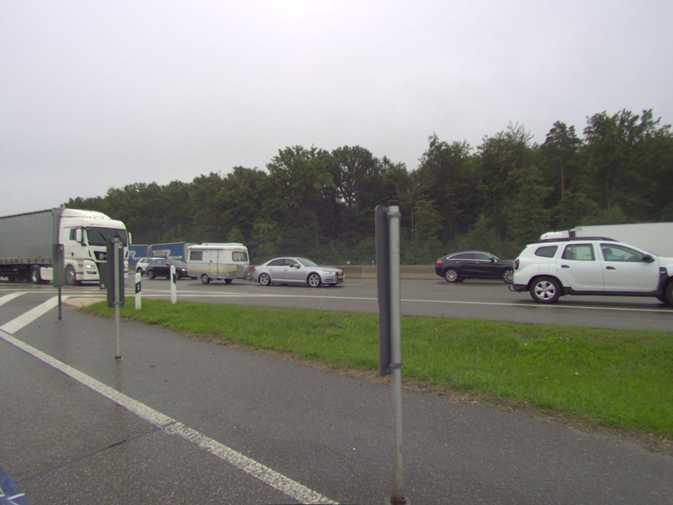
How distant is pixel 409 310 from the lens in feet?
29.8

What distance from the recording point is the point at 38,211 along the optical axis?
2230cm

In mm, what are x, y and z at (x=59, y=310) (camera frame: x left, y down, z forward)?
(7675, 1569, 11233)

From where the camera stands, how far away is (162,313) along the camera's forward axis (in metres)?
9.80

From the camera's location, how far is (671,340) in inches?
231

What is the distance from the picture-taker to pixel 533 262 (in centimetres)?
1081

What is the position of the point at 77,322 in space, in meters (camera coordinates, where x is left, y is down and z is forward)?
(5.85, 1.54, 9.19)

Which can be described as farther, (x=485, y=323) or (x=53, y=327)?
(x=53, y=327)

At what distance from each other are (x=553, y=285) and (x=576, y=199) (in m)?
66.7

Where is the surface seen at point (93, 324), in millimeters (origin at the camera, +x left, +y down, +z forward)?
(5295, 1530, 8895)

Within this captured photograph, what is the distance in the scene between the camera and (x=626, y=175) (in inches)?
2901

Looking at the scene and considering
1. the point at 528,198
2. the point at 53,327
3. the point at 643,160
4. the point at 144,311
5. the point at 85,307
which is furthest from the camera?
the point at 643,160

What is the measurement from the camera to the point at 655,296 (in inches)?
381

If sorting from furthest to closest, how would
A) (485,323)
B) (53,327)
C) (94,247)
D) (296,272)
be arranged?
(94,247) > (296,272) > (53,327) > (485,323)

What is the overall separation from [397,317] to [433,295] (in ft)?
20.7

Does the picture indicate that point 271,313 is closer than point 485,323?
No

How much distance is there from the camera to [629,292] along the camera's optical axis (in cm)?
982

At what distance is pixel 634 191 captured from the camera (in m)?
76.5

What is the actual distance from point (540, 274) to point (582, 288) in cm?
93

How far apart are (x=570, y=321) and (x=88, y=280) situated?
72.7 feet

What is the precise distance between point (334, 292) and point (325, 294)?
1152 mm

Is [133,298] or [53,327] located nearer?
[53,327]

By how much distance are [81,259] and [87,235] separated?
9.40 feet
